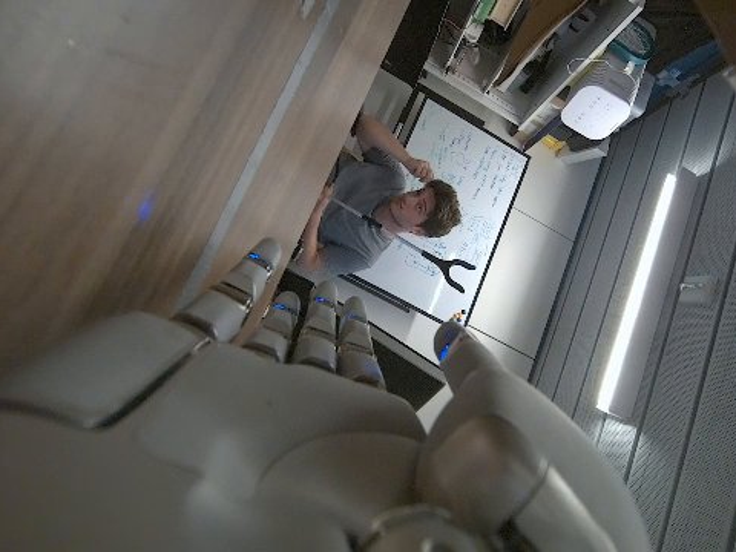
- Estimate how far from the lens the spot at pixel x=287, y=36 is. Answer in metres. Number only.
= 0.187
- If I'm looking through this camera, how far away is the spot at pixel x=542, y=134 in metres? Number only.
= 2.335
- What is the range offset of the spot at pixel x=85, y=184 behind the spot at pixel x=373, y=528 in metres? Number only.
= 0.046
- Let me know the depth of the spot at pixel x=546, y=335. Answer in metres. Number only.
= 2.347
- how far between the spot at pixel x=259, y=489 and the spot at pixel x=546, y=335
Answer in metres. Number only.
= 2.651
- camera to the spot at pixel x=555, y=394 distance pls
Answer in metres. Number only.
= 2.033
